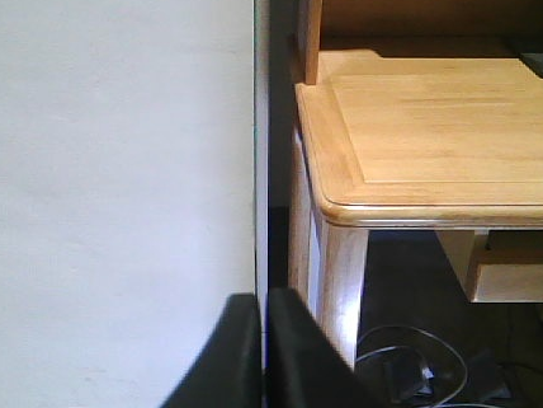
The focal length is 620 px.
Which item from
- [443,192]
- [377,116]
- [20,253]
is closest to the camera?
[443,192]

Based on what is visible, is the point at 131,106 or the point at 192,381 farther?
the point at 131,106

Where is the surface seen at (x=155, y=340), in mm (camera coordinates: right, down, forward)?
(-181, 213, 993)

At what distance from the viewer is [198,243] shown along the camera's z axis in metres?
0.905

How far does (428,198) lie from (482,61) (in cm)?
40.1

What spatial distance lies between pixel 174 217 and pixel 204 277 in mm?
112

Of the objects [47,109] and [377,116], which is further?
[47,109]

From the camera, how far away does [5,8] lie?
2.367 feet

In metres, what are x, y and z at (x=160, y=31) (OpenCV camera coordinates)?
(-0.133, -0.207, 0.744)

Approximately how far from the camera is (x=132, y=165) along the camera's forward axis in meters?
0.836

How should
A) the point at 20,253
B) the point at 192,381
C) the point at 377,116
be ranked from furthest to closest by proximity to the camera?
the point at 20,253 → the point at 377,116 → the point at 192,381

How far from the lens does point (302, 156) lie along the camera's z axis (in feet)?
2.256

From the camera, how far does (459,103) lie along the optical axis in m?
0.739

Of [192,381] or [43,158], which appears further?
[43,158]

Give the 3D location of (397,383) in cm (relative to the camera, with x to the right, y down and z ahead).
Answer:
(26.6, 37.7, 135.7)

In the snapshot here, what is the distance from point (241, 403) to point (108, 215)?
32.45 inches

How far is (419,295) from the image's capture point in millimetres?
1605

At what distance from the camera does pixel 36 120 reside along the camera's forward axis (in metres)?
0.797

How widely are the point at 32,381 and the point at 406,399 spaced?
73.6 centimetres

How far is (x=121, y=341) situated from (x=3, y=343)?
0.596 feet

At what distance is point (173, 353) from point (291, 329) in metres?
0.950

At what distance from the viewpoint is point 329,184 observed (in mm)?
573

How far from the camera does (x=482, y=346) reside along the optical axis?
1.460 meters
